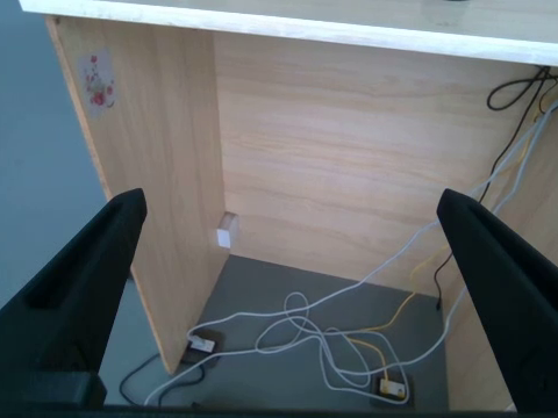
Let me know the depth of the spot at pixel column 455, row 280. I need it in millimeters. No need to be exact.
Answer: 1188 millimetres
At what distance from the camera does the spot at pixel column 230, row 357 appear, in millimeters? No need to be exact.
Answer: 1155 millimetres
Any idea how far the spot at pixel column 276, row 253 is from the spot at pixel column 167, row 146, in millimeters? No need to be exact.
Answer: 671 millimetres
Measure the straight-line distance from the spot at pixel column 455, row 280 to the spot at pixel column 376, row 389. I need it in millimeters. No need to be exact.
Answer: 404 millimetres
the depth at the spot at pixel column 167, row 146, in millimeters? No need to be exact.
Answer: 762 millimetres
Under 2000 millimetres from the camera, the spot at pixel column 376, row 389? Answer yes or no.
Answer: Yes
